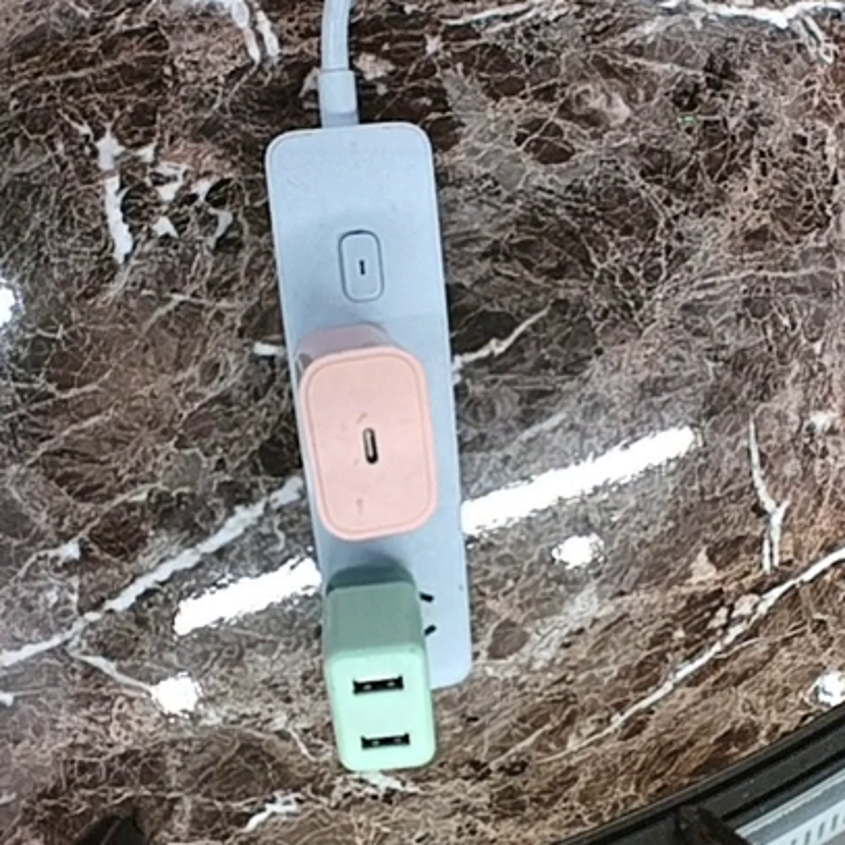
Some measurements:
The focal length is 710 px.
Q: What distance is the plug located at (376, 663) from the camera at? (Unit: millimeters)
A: The depth is 168 mm.
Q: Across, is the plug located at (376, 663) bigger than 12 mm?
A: Yes.
